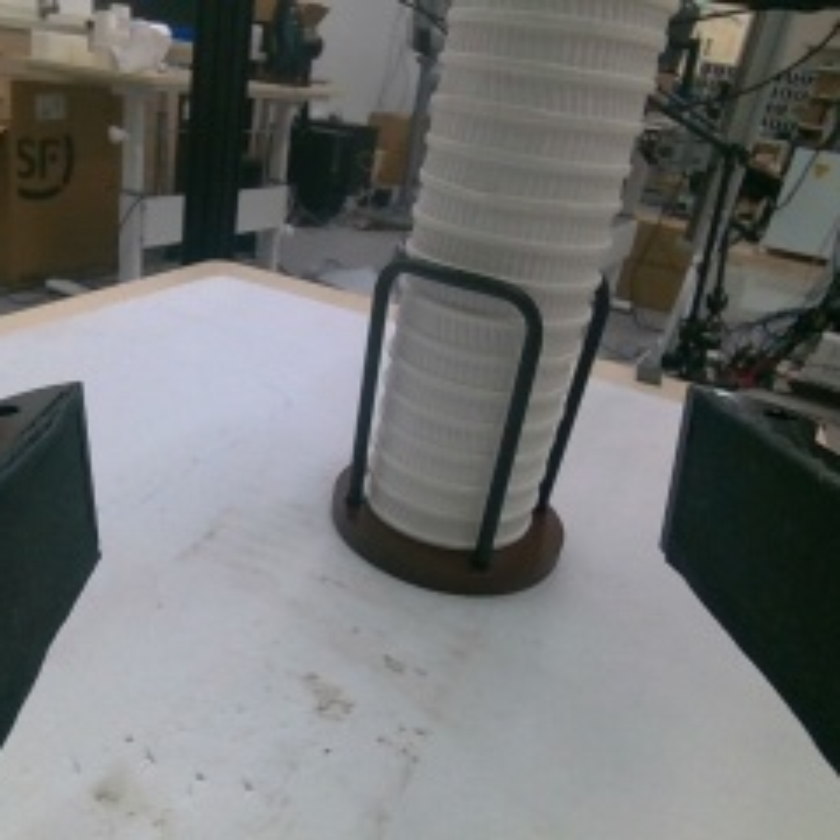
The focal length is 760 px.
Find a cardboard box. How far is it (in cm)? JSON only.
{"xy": [40, 159], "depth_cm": 241.7}
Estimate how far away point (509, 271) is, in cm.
27.5
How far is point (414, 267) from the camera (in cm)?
28.7
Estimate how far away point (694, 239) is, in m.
1.868
